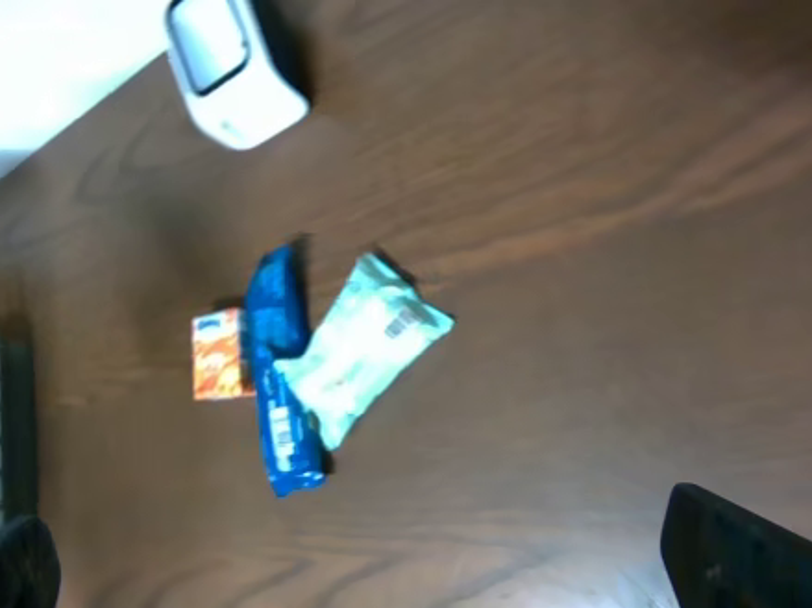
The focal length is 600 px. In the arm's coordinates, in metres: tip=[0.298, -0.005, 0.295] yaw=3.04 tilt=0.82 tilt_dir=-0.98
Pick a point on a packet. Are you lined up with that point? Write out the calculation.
Packet: at (381, 326)
Spot straight below the gripper: (648, 466)
Offset right in the picture ≈ -0.155 m
Offset up in the picture ≈ 0.092 m
Picture right, in the arm's axes = (cos(yaw), sin(yaw)) = (cos(3.04), sin(3.04)) = (-0.995, 0.101)
Picture up, in the arm's axes = (-sin(yaw), cos(yaw)) = (-0.101, -0.995)
Move = offset right · picture right + offset up · picture up = -0.155 · (-0.995, 0.101) + 0.092 · (-0.101, -0.995) = (0.145, -0.107) m
Goal = tip + move = (0.298, -0.005) + (0.145, -0.107) = (0.443, -0.112) m
Distance to move = √(0.145² + (-0.107)²) = 0.180 m
Lined up (within 0.02 m)? 0.180 ≥ 0.02, so no
